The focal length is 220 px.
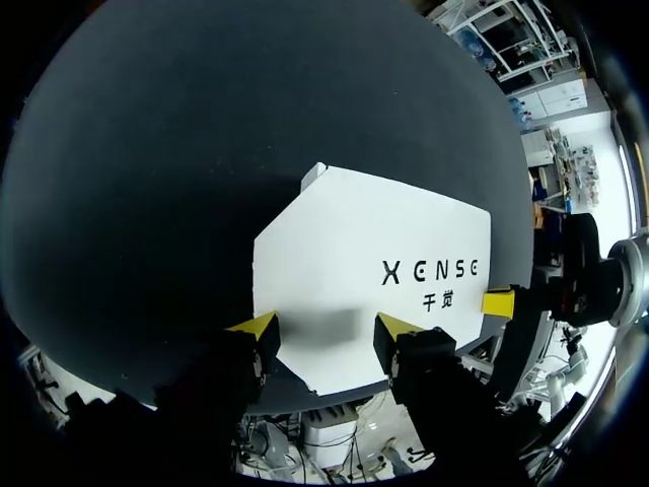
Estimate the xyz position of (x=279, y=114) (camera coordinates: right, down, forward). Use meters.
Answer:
(-0.036, -0.095, 0.142)

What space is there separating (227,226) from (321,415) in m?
0.959

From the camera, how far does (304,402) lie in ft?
0.486

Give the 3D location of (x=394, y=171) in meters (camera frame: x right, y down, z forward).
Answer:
(0.062, -0.060, 0.181)

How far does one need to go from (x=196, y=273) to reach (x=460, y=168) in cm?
30.0

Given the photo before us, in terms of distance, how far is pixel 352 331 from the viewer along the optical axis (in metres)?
0.122

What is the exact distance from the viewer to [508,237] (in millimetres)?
291

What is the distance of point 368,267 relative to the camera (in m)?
0.124

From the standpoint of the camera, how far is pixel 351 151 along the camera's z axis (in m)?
0.165

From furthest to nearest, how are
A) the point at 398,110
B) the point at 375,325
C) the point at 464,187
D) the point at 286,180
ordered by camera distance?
1. the point at 464,187
2. the point at 398,110
3. the point at 286,180
4. the point at 375,325

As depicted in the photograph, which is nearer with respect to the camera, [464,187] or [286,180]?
[286,180]

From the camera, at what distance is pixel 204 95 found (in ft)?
0.390

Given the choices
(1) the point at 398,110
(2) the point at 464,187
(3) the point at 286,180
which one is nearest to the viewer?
(3) the point at 286,180

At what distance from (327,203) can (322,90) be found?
11.7 centimetres

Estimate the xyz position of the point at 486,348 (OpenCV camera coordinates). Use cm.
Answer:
(129.0, 89.1, 119.8)

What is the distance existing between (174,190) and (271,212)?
7.1 cm

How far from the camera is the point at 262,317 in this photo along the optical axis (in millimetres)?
99

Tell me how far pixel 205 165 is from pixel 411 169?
17.8 cm

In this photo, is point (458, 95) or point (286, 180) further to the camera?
point (458, 95)

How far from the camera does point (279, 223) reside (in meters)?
0.108

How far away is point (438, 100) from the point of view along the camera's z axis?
0.219m

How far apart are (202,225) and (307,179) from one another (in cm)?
7.6

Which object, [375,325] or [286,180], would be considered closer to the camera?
[375,325]
